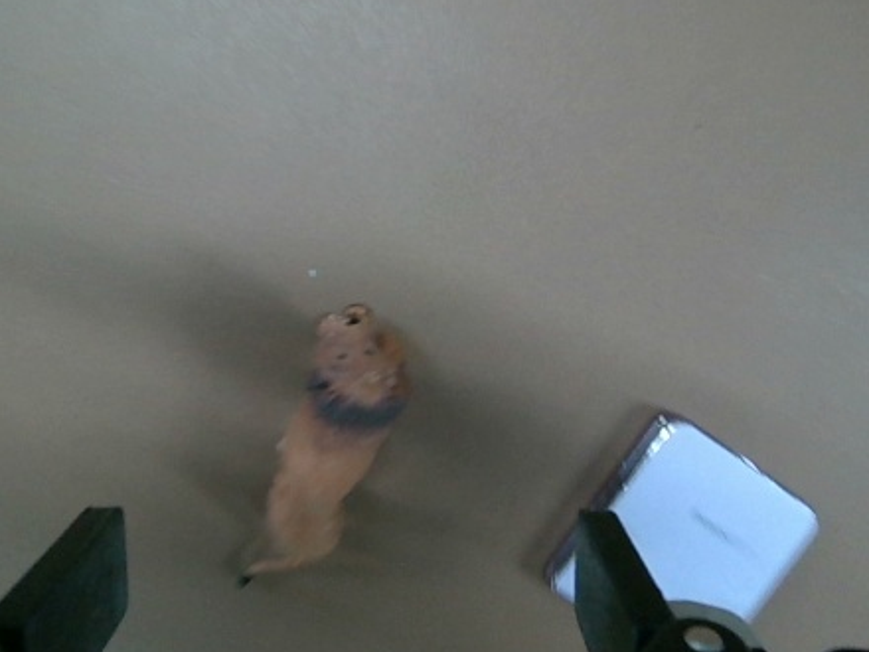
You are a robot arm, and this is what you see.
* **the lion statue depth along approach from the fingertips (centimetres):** 9.0
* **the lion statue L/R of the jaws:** left
